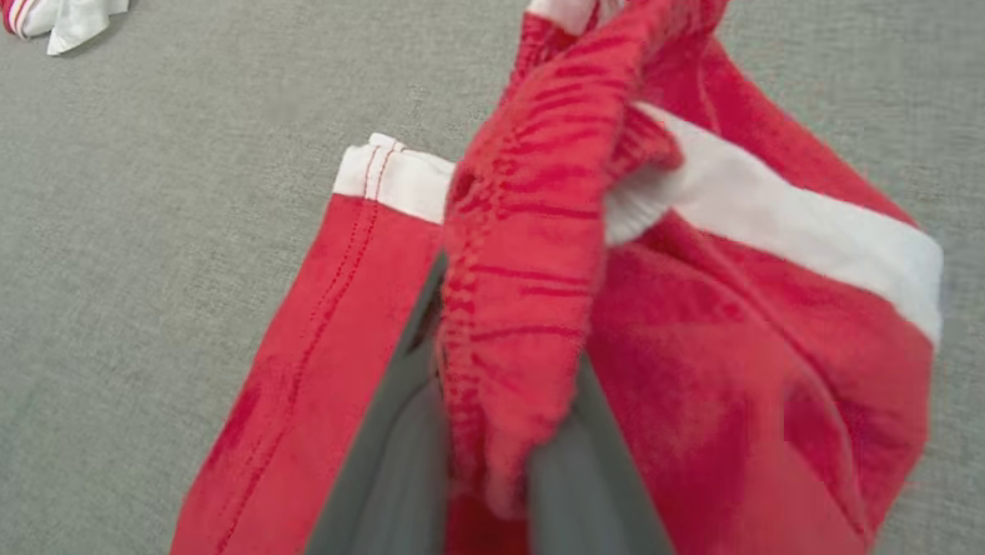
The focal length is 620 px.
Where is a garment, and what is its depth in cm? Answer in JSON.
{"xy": [733, 221], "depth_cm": 11.8}
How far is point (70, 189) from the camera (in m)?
0.298
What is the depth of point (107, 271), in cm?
25.9
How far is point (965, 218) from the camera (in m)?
0.167
